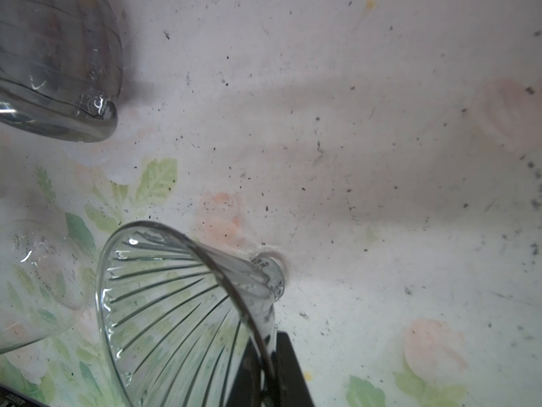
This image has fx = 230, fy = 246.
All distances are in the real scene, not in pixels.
(1) Measure the straight-line distance from point <398, 38> to point <522, 313>.
Solution: 151 millimetres
(2) How much distance lies between point <503, 331> and point <399, 380>, point to point?
Solution: 67 millimetres
(3) What's the distance between point <24, 22> and point <91, 284>?
Solution: 211 millimetres
(4) Compared with point <522, 313>, is point <399, 380> closer to the camera? True or false?
Solution: False
(5) Determine whether point <91, 284> is located at a distance greater than 180 millimetres from the camera. True or false?
Solution: True
